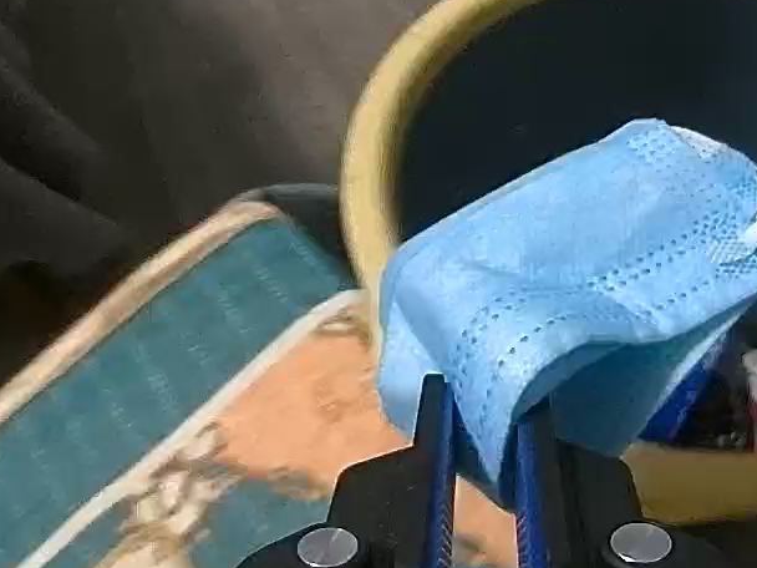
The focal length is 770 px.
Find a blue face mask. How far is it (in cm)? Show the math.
Pixel: (580, 288)
Edges: (509, 184), (681, 376)
Size in the image = √((681 − 509)² + (376 − 184)²) = 258 px
Physical size ≈ 4.5 cm
Depth = focal length × physical size / size in the image = 770 × 4.5 / 258 = 13.4 cm
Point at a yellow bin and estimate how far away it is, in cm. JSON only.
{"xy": [559, 46], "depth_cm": 35.9}
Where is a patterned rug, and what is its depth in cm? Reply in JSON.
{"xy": [186, 429], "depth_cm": 24.7}
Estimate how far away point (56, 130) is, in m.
0.485
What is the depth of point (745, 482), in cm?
19.2
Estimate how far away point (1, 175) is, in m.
0.429
